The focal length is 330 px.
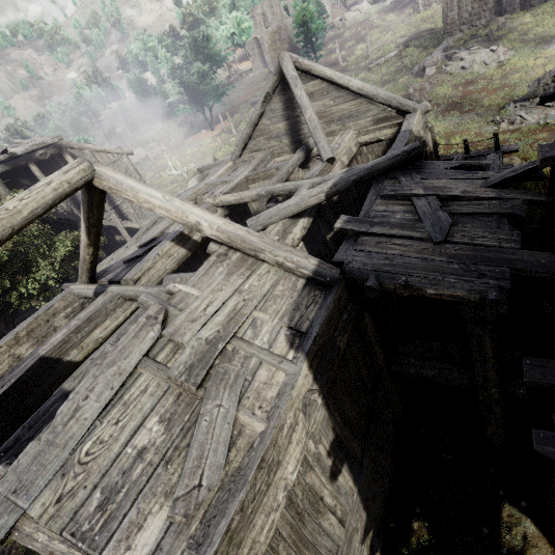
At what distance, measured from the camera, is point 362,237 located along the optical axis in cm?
662

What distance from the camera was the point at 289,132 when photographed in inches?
565

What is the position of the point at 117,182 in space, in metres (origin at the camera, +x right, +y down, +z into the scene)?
(-3.00, -1.80, 6.46)

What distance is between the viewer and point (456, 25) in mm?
32180

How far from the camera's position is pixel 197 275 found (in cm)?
586

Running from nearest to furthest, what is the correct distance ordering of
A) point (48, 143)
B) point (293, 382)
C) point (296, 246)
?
point (293, 382) → point (296, 246) → point (48, 143)

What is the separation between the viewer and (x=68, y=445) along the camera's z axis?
3874 millimetres

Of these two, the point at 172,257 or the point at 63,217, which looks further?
the point at 63,217

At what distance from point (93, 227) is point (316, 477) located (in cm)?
707

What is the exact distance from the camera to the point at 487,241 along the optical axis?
572 centimetres

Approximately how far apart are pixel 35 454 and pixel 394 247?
5.98 metres

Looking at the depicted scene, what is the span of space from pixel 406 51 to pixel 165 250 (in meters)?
41.0

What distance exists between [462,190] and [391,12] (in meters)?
69.2

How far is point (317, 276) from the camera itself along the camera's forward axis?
578cm

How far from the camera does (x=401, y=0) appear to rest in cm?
5951

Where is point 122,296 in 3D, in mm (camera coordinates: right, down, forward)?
(-4166, 512, 9217)

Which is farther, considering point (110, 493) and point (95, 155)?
point (95, 155)

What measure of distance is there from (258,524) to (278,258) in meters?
3.82

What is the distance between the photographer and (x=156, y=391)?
440 centimetres

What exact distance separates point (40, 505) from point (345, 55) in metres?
65.0

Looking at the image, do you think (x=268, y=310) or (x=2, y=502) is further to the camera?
(x=268, y=310)

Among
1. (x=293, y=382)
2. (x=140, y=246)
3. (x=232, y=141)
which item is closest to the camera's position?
(x=293, y=382)

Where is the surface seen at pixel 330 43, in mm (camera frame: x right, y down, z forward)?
(10552, -46091, 65396)
